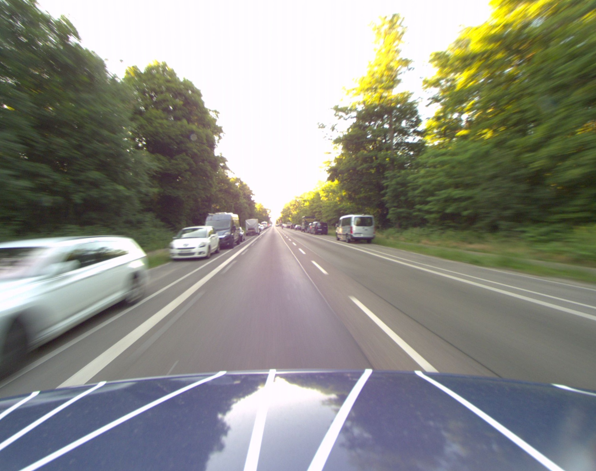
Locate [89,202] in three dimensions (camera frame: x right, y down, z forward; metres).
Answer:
(-12.75, -2.02, 16.14)

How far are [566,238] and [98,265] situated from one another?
58.2 feet

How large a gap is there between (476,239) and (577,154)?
6.11m

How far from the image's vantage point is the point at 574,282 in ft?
31.0

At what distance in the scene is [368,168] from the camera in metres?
32.3

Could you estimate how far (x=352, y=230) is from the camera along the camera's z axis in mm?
22953

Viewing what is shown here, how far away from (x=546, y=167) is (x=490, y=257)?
5.61m

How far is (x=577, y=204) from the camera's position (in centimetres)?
1387

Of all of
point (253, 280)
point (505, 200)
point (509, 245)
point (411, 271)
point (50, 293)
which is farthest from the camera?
point (509, 245)

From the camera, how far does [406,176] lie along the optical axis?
1137 inches

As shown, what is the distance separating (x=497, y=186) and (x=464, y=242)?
5079mm

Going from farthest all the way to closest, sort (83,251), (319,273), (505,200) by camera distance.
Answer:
(505,200), (319,273), (83,251)

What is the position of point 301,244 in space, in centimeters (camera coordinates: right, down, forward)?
(18, 68, 2218)

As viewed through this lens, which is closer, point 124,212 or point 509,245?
point 509,245

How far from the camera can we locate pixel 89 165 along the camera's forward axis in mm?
14548

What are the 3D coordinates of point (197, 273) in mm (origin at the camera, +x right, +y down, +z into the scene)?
(-3666, 1365, 9986)

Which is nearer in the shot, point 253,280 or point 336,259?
point 253,280

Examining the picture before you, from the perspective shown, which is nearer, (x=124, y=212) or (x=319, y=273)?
(x=319, y=273)

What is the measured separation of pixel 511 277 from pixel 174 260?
1286 cm

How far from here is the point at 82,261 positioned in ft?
13.9

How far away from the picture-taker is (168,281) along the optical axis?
8.63 meters

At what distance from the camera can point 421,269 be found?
11.0m

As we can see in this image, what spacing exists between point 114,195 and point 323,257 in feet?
39.9
